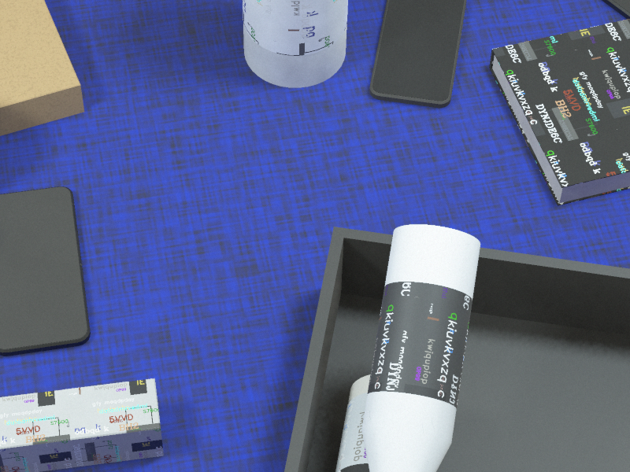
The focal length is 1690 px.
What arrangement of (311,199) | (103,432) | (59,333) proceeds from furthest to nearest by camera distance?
(311,199)
(59,333)
(103,432)

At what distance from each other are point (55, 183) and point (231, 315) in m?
0.194

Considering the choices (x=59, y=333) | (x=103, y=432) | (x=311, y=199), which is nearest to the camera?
(x=103, y=432)

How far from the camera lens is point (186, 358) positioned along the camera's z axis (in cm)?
126.6

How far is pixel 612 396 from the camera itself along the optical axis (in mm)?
1248

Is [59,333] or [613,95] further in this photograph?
[613,95]

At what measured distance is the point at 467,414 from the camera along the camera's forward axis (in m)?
1.237

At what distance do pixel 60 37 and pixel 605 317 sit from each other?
1.675 ft

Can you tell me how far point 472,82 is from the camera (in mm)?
1437

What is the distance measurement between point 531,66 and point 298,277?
0.925ft

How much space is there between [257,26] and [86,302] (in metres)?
0.276

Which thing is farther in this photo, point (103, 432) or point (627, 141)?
point (627, 141)

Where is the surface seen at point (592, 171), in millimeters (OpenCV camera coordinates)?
(222, -52, 1349)

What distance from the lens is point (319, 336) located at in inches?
46.85

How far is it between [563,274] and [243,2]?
0.364 metres

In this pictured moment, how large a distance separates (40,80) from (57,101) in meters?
0.022

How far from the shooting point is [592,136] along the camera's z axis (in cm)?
137.1

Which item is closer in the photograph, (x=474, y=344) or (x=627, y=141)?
(x=474, y=344)

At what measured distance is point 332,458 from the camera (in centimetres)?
121.3

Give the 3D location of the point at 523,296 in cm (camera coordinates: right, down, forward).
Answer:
(15.6, 4.5, 126.3)

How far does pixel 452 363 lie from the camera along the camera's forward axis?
1.107 meters

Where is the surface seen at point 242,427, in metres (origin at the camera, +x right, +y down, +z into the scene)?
(-0.053, 0.140, 1.231)

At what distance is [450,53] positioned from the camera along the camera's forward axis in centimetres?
144.5
